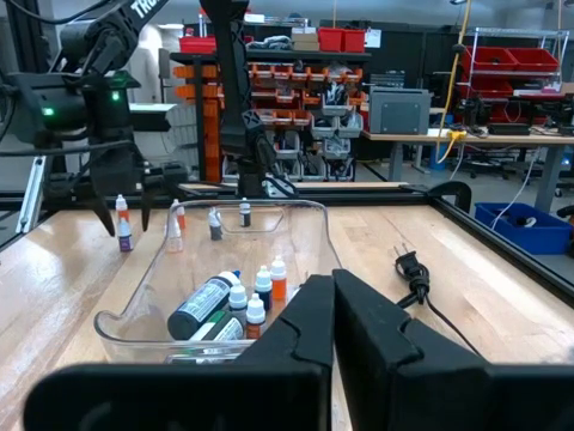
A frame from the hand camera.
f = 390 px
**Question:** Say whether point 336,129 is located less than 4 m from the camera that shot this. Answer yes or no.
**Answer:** Yes

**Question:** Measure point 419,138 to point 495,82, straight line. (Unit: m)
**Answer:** 1.88 m

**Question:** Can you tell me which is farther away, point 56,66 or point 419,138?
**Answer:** Point 419,138

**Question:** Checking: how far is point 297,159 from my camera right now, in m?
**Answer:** 2.28 m

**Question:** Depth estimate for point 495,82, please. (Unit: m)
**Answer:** 3.48 m

